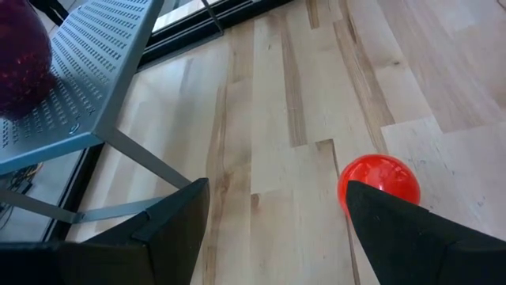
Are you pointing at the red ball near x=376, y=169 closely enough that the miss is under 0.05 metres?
No.

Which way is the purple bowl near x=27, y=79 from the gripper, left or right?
Left.

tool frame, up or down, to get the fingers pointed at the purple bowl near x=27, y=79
Up.

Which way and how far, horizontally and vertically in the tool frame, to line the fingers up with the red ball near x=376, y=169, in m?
Right 0.074 metres / down 0.021 metres.

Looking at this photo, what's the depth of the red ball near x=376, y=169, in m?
0.176 metres.

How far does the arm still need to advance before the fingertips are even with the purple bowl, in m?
0.134 metres.

